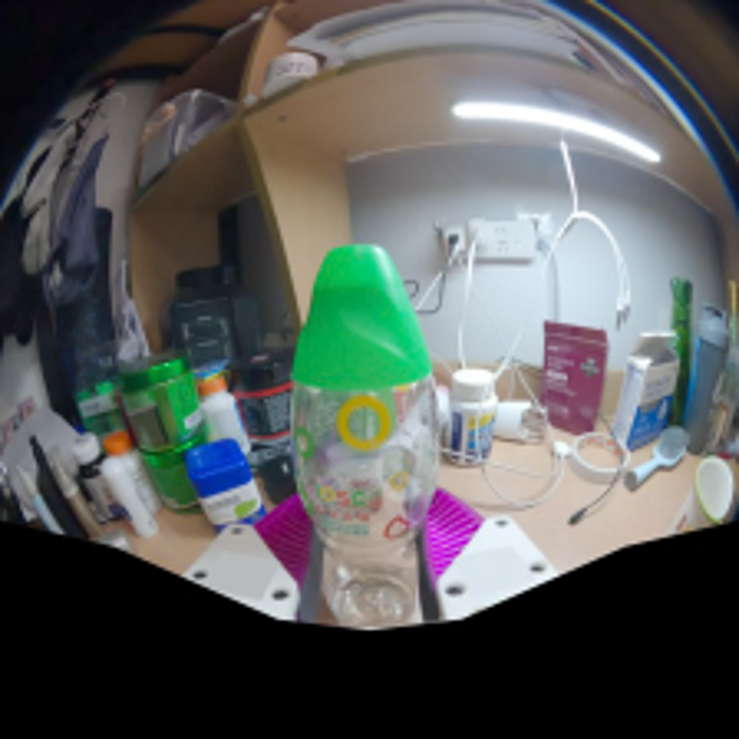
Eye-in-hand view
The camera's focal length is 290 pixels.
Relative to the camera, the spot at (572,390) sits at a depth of 13.2 in.
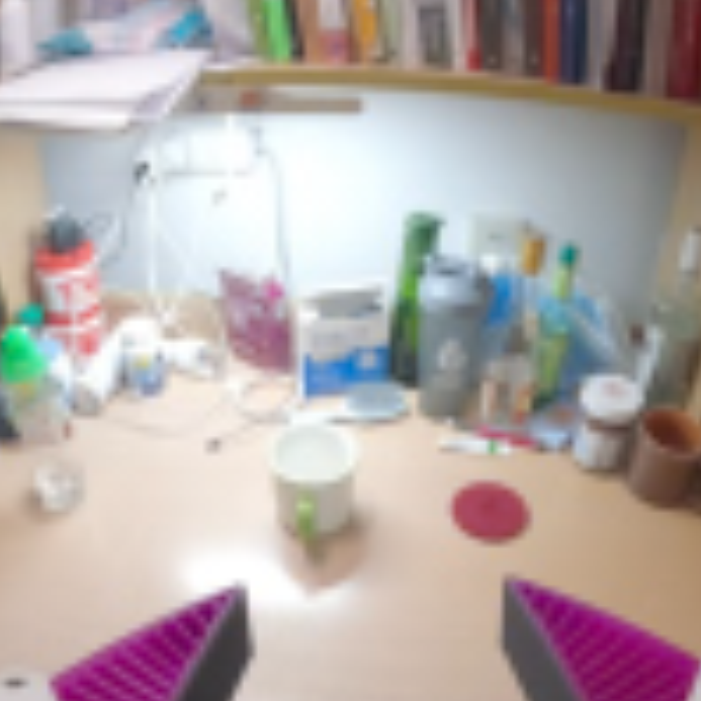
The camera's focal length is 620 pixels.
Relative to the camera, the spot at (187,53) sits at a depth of 22.5 in.
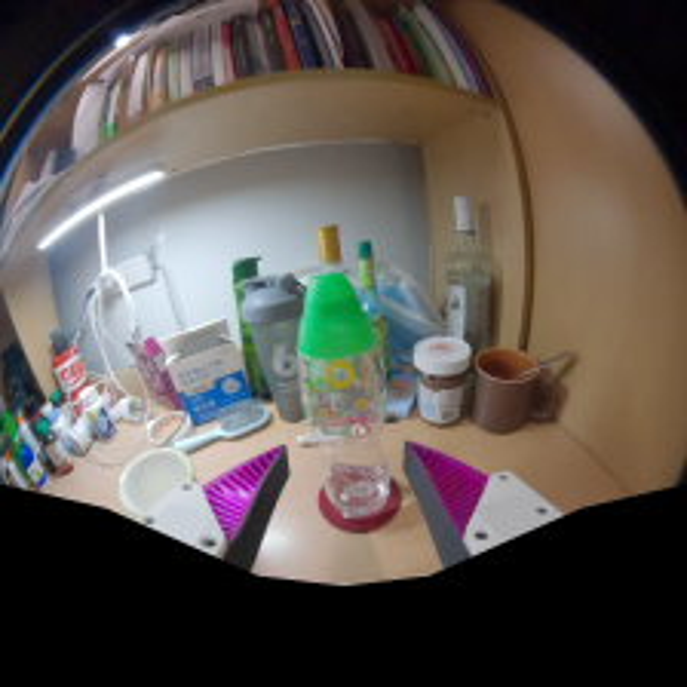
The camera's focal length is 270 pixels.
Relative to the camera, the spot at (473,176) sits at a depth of 13.4 in.
